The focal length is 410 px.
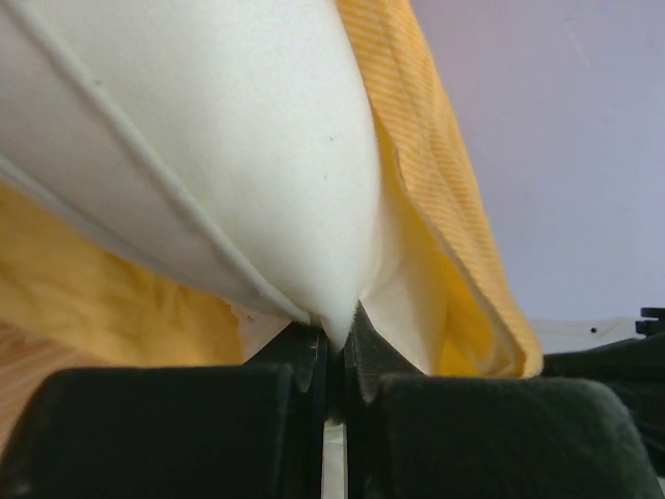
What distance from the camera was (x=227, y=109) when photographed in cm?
9.1

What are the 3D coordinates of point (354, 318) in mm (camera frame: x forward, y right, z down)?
(114, 4, 18)

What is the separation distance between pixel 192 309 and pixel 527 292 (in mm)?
659

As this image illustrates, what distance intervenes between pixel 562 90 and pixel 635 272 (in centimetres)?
31.6

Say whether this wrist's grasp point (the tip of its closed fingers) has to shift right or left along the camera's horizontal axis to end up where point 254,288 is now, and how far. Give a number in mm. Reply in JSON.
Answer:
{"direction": "left", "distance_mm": 21}

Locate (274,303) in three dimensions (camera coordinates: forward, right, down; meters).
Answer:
(0.108, -0.017, 0.013)

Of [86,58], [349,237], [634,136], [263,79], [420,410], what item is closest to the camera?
[420,410]

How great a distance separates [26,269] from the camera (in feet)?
0.623

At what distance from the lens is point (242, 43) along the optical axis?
90 millimetres

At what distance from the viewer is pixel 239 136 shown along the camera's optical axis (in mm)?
94

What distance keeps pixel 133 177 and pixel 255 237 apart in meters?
0.030

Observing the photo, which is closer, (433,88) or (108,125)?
(108,125)

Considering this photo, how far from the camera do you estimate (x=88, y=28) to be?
0.242 ft

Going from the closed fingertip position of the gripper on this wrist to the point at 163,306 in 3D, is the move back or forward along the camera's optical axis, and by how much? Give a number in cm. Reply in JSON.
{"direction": "forward", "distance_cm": 7.0}

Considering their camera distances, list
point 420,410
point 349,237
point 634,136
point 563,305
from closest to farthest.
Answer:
point 420,410
point 349,237
point 634,136
point 563,305

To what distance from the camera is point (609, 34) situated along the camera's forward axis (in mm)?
572

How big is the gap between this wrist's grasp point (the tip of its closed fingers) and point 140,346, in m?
0.130

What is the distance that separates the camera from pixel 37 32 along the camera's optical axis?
2.74 inches

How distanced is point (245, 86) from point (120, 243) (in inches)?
1.93

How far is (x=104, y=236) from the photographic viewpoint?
0.098 meters

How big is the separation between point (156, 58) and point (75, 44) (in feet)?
0.046

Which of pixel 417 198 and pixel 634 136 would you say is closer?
pixel 417 198

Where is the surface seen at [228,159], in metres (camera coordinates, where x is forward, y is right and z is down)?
(0.093, -0.026, -0.022)

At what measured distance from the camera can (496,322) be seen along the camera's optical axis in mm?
139

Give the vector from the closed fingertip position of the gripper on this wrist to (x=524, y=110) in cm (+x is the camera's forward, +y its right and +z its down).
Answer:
(49.2, 29.6, -24.5)

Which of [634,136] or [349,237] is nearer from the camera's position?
[349,237]

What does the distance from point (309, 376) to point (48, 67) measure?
73mm
